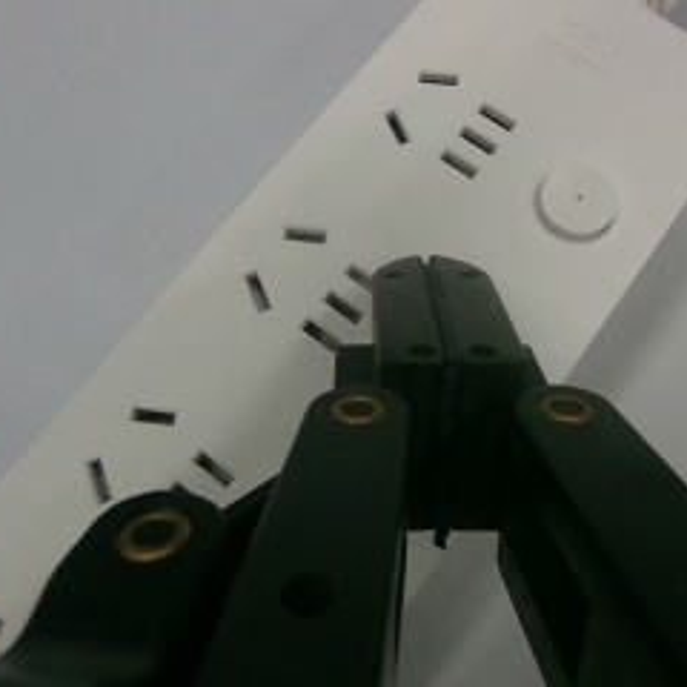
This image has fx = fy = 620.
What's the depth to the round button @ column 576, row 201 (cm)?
~11.4 cm
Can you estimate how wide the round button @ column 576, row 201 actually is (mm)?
~14 mm
